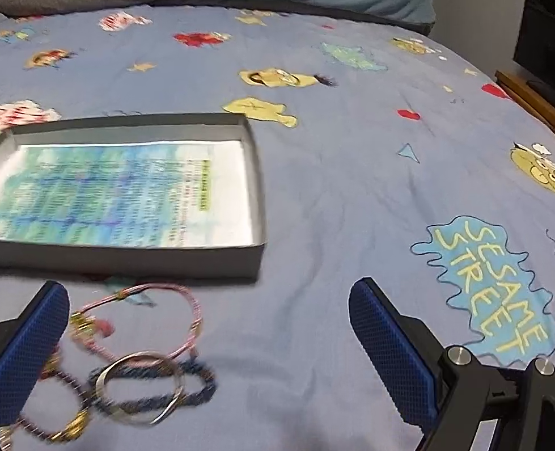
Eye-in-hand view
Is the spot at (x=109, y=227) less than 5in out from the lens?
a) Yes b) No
b) No
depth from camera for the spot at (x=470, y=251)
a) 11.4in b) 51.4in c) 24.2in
a) 11.4in
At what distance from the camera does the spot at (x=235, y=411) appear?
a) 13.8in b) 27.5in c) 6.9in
c) 6.9in
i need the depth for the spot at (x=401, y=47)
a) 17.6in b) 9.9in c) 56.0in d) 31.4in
d) 31.4in
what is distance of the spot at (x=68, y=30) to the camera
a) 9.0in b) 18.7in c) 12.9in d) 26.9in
d) 26.9in
